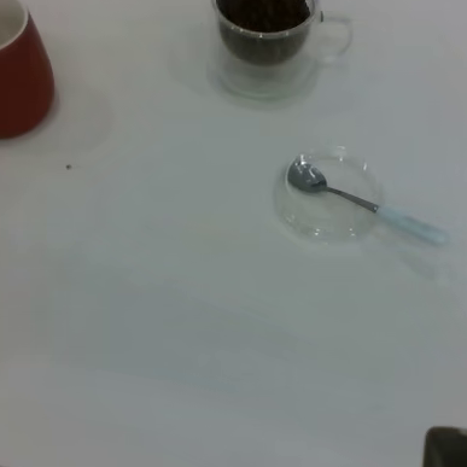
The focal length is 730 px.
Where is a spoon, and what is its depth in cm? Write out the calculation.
Location: (305, 177)
Edge pixels: (288, 168), (439, 244)
Apparent size = √((439 - 288)² + (244 - 168)²) = 169 px
True size ≈ 13.1 cm
Depth = focal length × true size / apparent size = 730 × 13.1 / 169 = 56.6 cm
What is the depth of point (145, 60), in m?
0.646
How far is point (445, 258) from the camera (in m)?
0.547
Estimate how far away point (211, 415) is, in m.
0.481
